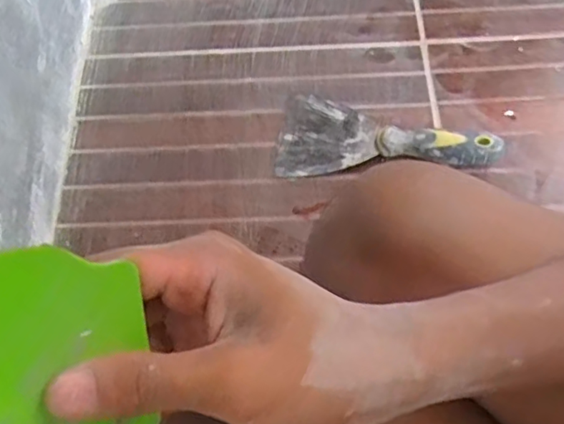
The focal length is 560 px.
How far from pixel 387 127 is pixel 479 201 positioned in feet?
0.770

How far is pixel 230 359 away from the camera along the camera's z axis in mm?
183

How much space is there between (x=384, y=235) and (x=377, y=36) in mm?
370

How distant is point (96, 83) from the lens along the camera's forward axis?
1.938 ft

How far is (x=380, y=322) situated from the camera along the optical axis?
0.211m

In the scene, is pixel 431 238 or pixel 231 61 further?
pixel 231 61

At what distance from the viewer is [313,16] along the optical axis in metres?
0.623

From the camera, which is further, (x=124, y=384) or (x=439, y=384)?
(x=439, y=384)

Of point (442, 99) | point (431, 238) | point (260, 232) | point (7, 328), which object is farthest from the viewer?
point (442, 99)

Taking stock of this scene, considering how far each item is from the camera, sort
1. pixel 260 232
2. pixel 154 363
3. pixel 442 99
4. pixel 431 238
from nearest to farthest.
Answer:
pixel 154 363, pixel 431 238, pixel 260 232, pixel 442 99

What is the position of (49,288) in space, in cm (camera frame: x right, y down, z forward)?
(-6.8, 2.3, 16.4)

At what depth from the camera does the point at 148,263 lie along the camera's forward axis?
19.0 centimetres

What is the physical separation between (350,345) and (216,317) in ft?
0.157

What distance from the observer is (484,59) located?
1.869 ft

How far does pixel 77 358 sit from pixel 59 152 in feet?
1.311

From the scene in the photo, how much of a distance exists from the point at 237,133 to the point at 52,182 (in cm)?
17.8

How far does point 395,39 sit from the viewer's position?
59.8 centimetres

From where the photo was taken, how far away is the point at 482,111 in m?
0.546

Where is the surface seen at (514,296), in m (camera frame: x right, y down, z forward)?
(0.096, 0.035, 0.231)

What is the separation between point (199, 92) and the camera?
57.2 centimetres

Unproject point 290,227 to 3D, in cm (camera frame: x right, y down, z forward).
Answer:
(0.8, 1.4, 49.5)

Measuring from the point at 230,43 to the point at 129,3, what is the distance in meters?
0.131

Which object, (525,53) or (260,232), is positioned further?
(525,53)
